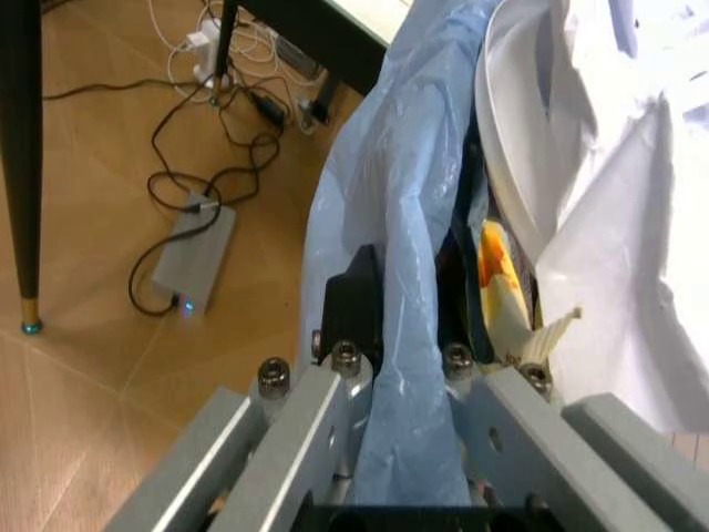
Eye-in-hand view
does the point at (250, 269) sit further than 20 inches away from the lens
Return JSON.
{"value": true}

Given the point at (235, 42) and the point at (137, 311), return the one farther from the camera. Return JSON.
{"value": "point at (235, 42)"}

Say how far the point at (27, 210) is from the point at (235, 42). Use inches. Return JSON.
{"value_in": 41.6}

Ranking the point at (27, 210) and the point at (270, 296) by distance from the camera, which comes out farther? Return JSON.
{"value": "point at (270, 296)"}

